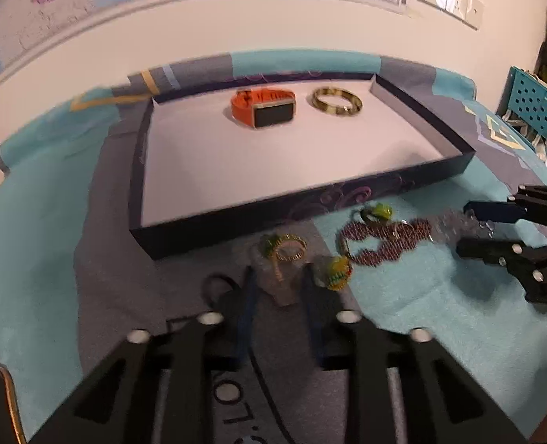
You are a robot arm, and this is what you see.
From the viewpoint of this photo, point (163, 30) is 21.7 cm away.
Point (210, 223) sits 12.7 cm from the camera.
From the lens, point (327, 135) is about 21.6 cm away.
Point (271, 21) is at a depth of 25.1 cm.
Between point (97, 326) and point (271, 21), the distance is 38.3 cm.
The distance between the camera and point (470, 156) comes out to 17.4 cm.
A straight line from point (327, 135) to point (163, 30) would be 25.6 cm long.
